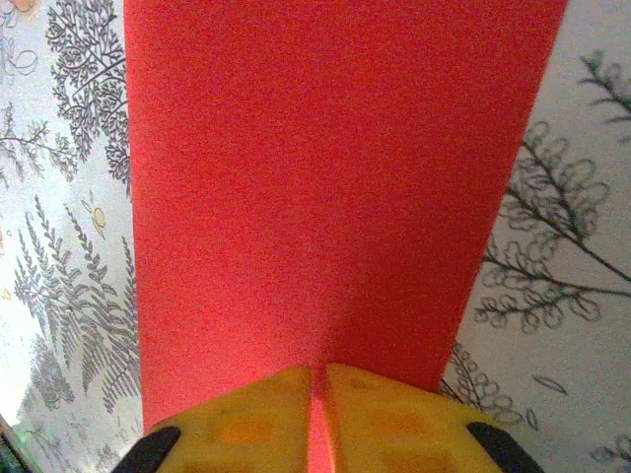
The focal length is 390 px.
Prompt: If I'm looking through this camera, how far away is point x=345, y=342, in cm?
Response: 8.6 cm.

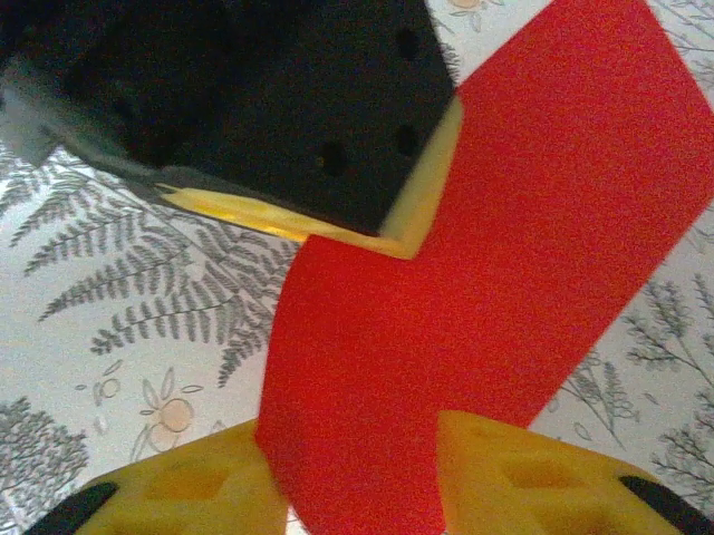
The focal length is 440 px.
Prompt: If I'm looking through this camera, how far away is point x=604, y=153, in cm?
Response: 15.0 cm.

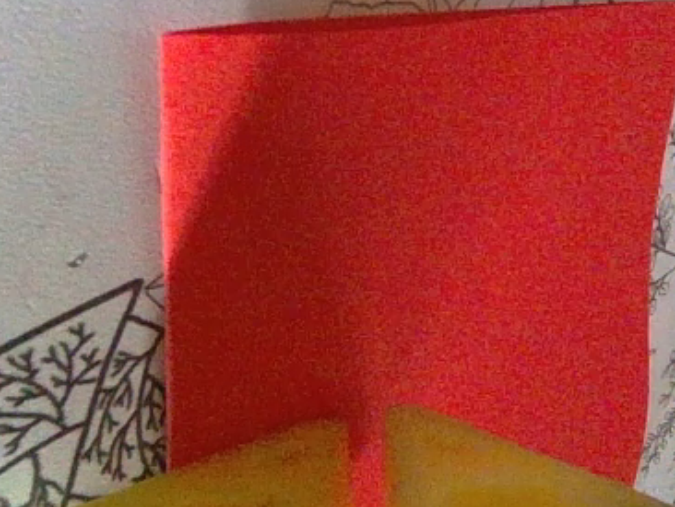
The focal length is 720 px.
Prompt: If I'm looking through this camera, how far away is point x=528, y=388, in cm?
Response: 11.8 cm.

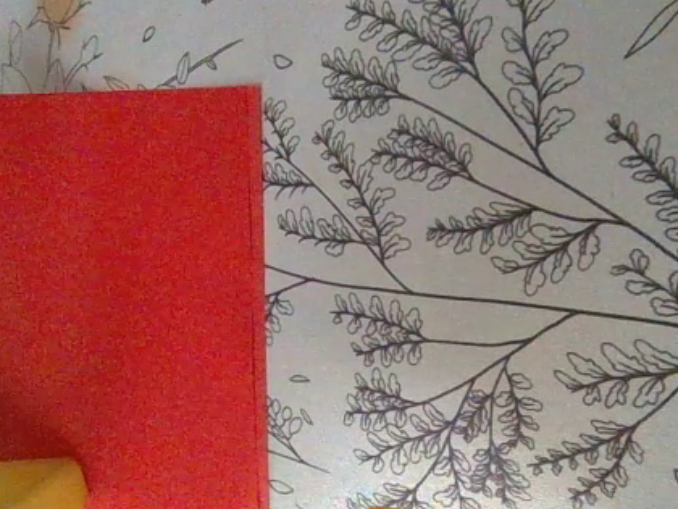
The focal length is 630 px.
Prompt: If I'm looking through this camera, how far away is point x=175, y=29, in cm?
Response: 12.9 cm.

